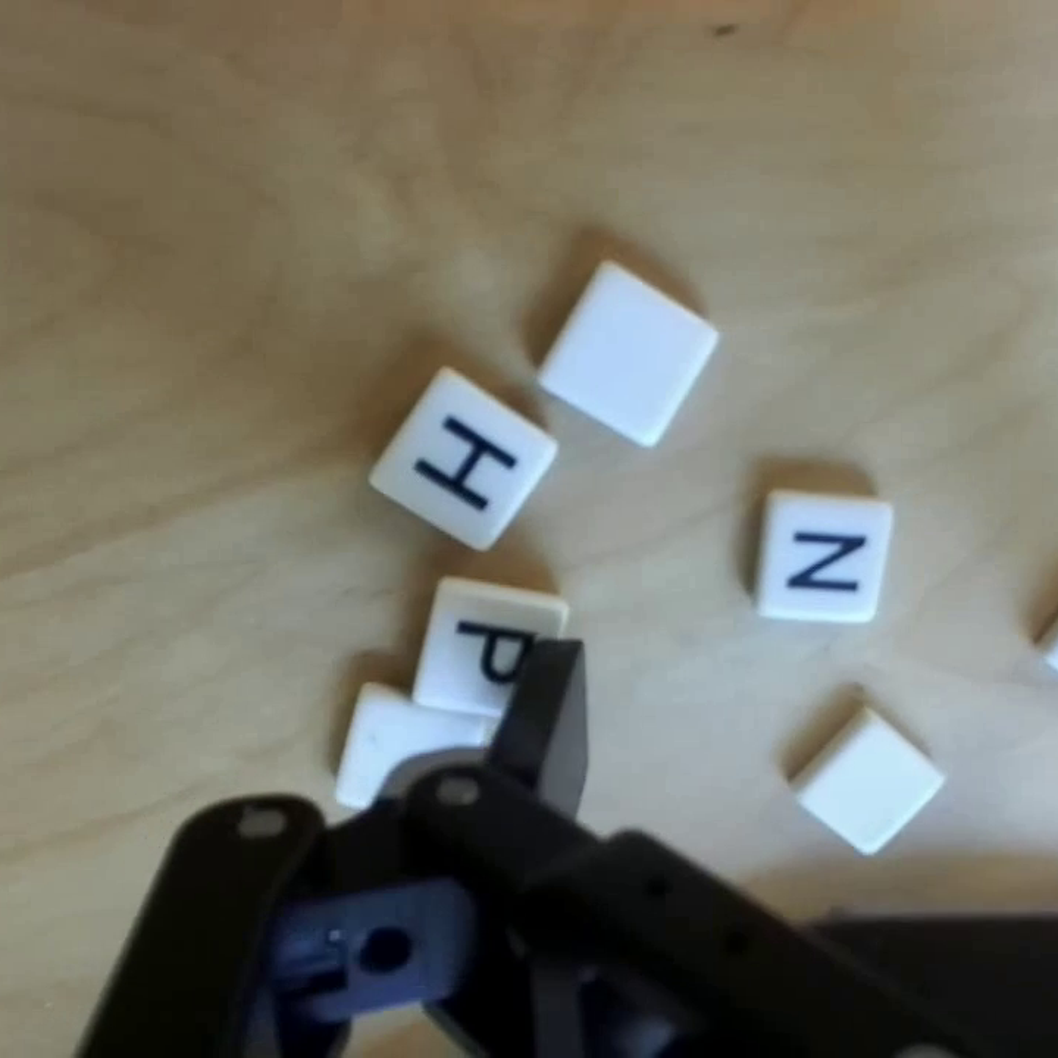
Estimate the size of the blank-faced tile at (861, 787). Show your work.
Actual span ≈ 1.9 cm
Edge pixels: (825, 825), (907, 740)
Span in the image = √((907 - 825)² + (825 - 740)²) = 118 px
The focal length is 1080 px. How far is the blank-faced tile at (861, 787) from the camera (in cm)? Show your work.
Distance from the camera = focal length × actual span / span in the image = 1080 × 1.9 / 118 = 17.4 cm
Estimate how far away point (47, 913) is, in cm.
15.9
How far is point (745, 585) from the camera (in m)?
0.162
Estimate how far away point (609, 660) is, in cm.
16.2
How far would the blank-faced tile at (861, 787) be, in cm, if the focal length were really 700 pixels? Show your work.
Distance from the camera = focal length × actual span / span in the image = 700 × 1.9 / 118 = 11.3 cm
